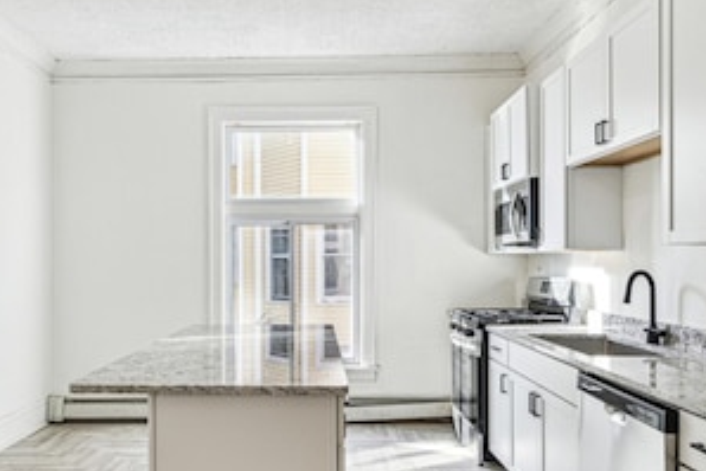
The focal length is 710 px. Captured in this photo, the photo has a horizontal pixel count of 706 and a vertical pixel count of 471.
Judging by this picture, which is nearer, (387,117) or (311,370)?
(311,370)

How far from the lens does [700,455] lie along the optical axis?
6.47ft

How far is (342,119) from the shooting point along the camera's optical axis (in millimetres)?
5415

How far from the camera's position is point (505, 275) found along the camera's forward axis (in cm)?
544

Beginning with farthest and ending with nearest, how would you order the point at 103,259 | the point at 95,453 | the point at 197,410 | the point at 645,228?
the point at 103,259 → the point at 95,453 → the point at 645,228 → the point at 197,410

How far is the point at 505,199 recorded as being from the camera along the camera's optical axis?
16.0 feet

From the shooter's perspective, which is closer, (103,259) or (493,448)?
(493,448)

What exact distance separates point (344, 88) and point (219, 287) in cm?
177

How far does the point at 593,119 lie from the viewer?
3532 mm

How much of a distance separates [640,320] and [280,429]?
2.30 m

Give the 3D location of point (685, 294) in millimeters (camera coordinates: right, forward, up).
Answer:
(1460, 3266, -269)

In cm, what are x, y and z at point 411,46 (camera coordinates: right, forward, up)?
(39, 516, 133)

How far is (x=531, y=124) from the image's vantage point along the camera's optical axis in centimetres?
439

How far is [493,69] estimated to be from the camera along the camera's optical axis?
5.45m

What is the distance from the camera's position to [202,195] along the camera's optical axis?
5.38 meters

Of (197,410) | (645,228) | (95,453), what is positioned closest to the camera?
(197,410)

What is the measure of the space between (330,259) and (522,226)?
1636mm

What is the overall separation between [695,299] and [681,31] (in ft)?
3.76

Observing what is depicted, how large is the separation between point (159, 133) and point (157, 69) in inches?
18.6

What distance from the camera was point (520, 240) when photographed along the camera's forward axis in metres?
4.48

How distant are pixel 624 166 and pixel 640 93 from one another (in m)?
0.97

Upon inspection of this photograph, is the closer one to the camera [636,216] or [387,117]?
[636,216]

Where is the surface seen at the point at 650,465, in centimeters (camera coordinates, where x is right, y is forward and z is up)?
(88, 217, -69)
